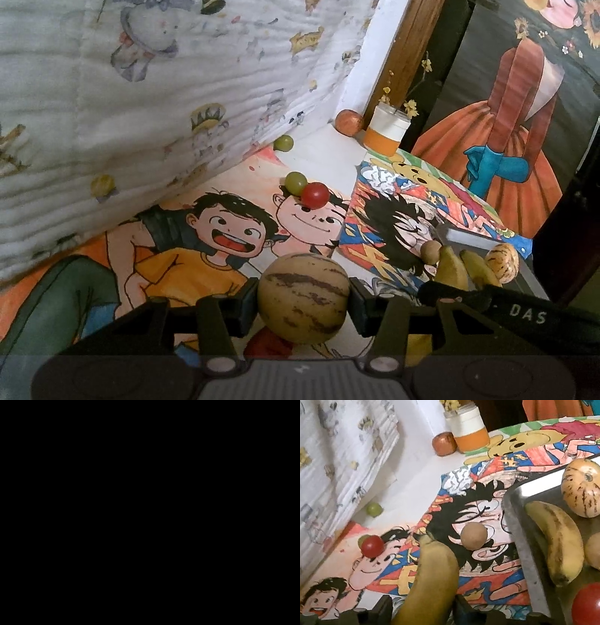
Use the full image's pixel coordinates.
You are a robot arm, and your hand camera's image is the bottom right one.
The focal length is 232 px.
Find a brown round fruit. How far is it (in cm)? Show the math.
Position in the image: (474, 534)
Endpoints: (473, 522), (473, 551)
Apparent size = 551 - 522 = 29 px
Real size ≈ 2.8 cm
Depth = focal length * real size / apparent size = 232 * 2.8 / 29 = 22.4 cm
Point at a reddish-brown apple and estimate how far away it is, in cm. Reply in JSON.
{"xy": [444, 443], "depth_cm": 52.8}
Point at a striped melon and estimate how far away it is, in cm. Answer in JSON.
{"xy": [586, 488], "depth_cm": 15.4}
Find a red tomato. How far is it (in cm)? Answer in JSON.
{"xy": [594, 608], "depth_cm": 9.8}
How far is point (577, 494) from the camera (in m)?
0.16
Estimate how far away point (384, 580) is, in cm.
24.7
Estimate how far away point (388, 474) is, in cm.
46.7
